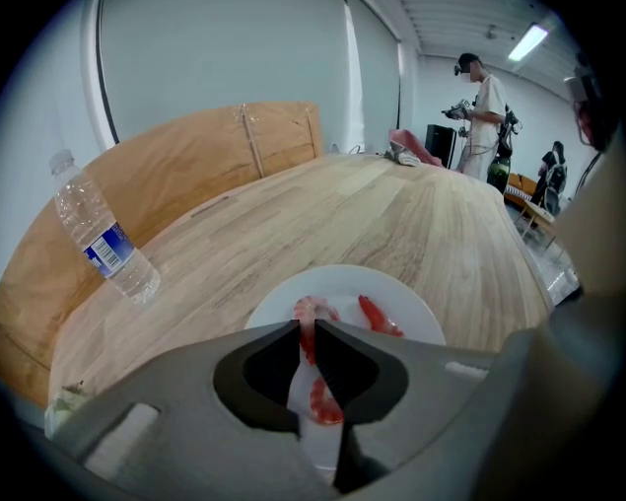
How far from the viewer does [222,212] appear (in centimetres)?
31.1

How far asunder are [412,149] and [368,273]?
145.1 cm

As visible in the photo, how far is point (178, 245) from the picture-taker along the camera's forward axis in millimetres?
236

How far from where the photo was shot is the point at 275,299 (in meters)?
0.13

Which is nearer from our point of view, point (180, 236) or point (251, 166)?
point (180, 236)

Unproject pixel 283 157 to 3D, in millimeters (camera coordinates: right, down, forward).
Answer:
(-124, -393, 559)

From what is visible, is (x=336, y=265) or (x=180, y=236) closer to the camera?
(x=336, y=265)

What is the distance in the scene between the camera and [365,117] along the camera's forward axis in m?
1.26

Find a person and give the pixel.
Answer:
[483,107]

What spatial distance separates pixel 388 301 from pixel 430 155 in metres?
1.48

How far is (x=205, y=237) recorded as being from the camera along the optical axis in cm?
24.1

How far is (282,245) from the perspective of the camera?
199 millimetres

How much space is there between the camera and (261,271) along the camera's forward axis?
0.17 m

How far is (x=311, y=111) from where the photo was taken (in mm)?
556

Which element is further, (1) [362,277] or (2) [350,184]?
(2) [350,184]

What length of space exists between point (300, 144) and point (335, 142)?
79.0 centimetres

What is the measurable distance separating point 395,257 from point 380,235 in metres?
0.04

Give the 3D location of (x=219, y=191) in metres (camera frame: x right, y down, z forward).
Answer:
(-0.310, -0.194, 0.425)
